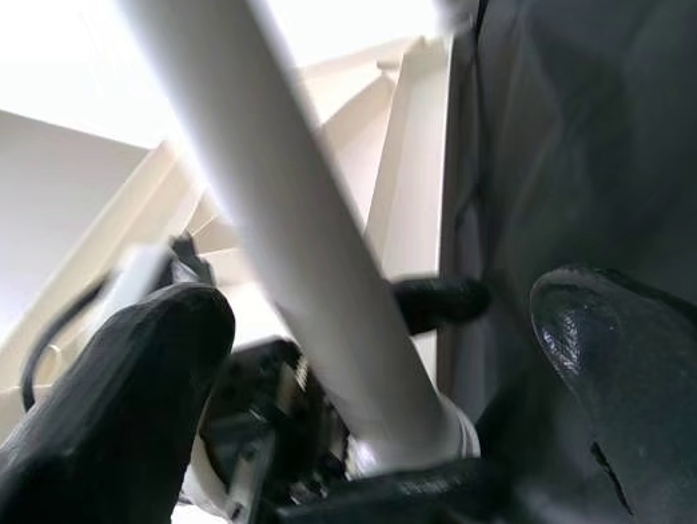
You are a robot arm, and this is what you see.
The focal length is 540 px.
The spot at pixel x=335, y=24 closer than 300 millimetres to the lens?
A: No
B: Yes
A
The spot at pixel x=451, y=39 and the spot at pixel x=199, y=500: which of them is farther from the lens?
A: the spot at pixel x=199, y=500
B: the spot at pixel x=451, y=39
B
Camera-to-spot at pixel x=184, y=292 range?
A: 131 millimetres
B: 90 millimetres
B
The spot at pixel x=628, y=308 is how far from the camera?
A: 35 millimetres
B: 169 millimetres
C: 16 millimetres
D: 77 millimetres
D
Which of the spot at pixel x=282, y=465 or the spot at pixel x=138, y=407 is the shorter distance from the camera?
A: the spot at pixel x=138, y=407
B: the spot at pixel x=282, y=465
A
